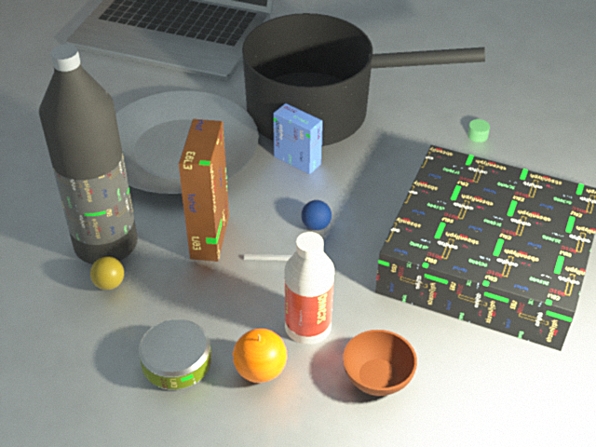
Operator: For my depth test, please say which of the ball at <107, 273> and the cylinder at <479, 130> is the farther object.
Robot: The cylinder.
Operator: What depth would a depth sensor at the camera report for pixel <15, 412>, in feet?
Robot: 3.4 feet.
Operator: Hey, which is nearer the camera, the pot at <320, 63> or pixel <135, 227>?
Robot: Pixel <135, 227>.
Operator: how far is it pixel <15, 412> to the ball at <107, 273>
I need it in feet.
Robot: 0.7 feet.
